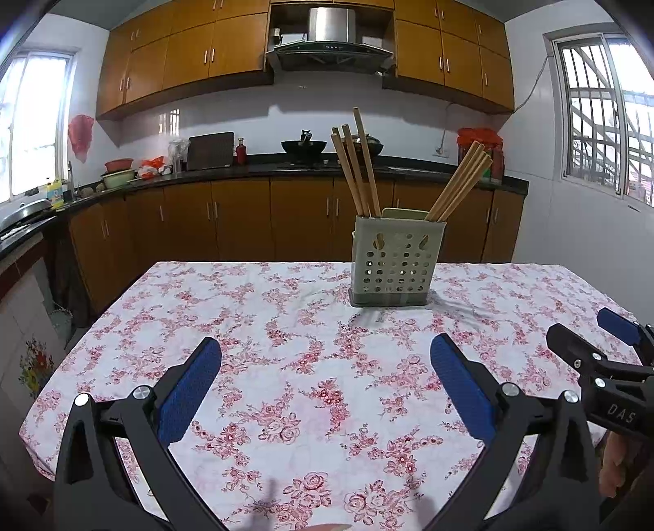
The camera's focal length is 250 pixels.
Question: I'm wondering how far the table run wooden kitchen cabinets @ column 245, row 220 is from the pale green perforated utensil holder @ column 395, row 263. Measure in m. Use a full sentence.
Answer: The pale green perforated utensil holder @ column 395, row 263 and the table run wooden kitchen cabinets @ column 245, row 220 sit about 1.32 m from each other.

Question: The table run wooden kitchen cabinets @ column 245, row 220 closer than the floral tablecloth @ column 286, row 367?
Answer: no

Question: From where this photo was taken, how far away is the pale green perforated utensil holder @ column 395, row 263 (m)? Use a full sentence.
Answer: From the look of it, the pale green perforated utensil holder @ column 395, row 263 is 0.36 m from the camera.

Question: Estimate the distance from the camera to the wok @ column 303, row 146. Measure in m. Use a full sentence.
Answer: The camera's distance to the wok @ column 303, row 146 comes out to 1.48 m.

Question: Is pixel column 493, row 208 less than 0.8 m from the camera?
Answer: no

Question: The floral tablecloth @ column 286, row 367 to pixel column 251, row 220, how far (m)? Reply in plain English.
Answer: Straight-line distance, the floral tablecloth @ column 286, row 367 to pixel column 251, row 220: 1.36 m.

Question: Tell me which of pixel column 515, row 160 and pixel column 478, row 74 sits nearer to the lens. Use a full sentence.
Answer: In the depth comparison of pixel column 515, row 160 and pixel column 478, row 74, the closer one is pixel column 478, row 74.

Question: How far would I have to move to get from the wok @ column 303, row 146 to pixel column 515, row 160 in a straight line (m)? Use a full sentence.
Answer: The vector from the wok @ column 303, row 146 to pixel column 515, row 160 has a length of 1.75 m.

